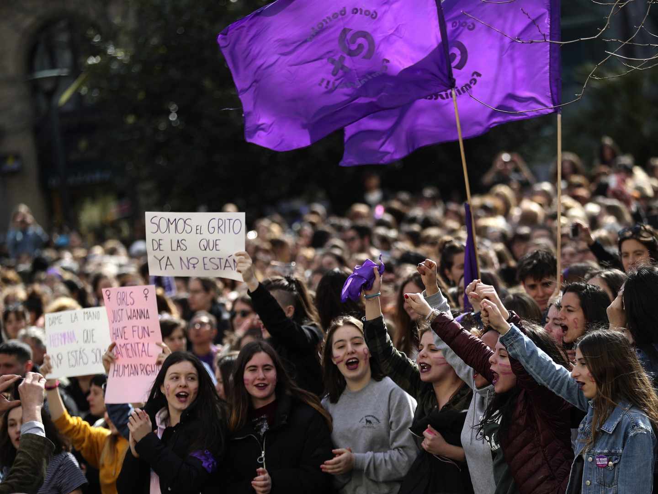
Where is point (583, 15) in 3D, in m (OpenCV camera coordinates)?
(6.34, -5.75, 47.56)

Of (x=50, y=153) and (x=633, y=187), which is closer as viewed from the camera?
(x=633, y=187)

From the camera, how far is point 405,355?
36.3 feet

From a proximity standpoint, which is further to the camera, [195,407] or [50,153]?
[50,153]

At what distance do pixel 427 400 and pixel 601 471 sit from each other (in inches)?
106

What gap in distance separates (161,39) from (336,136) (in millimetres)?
3686

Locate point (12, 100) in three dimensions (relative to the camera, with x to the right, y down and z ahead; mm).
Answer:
(-10560, -4872, 63750)

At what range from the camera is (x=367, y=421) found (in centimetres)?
1090

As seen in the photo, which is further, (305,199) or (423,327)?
(305,199)

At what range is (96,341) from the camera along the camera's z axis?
13578 millimetres

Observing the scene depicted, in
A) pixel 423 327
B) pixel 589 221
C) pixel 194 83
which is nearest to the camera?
pixel 423 327

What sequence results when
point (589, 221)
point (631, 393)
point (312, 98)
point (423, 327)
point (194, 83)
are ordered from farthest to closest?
point (194, 83) → point (589, 221) → point (312, 98) → point (423, 327) → point (631, 393)

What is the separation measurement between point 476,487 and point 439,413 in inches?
23.7

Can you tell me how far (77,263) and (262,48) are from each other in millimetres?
20157

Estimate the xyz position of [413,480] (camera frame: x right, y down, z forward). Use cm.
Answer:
(45, 125, 1023)

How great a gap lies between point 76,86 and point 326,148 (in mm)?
6523

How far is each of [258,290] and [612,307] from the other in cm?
279

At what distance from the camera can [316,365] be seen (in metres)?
12.4

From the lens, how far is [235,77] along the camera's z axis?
13.5 m

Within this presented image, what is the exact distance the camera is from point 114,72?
115 feet

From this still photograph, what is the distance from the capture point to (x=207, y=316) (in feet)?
51.3

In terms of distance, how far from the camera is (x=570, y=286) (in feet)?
33.4

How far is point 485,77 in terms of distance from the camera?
1334 cm
